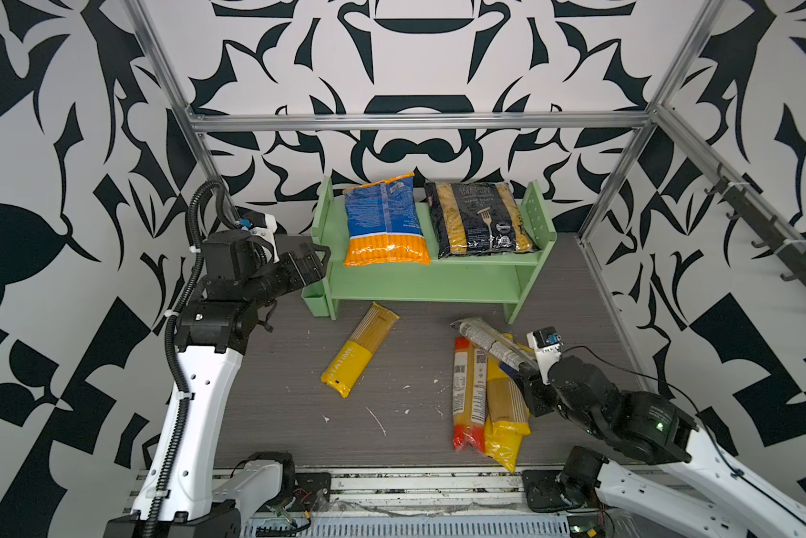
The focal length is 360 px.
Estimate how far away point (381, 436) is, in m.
0.833
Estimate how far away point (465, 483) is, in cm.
76.4
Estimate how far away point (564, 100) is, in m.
0.925
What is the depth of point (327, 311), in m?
0.980
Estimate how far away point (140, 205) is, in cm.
79.1
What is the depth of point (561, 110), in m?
0.950
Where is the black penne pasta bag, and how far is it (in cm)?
(480, 218), 80.1 cm
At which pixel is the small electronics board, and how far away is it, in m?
(587, 533), 0.710 m
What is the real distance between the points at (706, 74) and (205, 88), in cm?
116.0
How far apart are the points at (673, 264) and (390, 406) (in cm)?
76.6
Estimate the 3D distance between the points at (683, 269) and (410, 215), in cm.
65.3
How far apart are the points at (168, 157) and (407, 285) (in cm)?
66.7
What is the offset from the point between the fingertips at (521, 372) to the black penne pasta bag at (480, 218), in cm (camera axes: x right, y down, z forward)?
-6.4, -31.9, 8.2
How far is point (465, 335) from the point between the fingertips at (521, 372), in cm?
16.5
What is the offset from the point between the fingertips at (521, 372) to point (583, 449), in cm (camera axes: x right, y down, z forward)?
10.4, 13.7, -3.5
